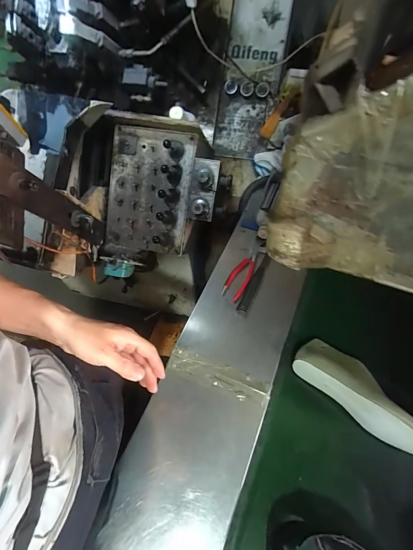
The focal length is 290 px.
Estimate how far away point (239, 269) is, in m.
0.72
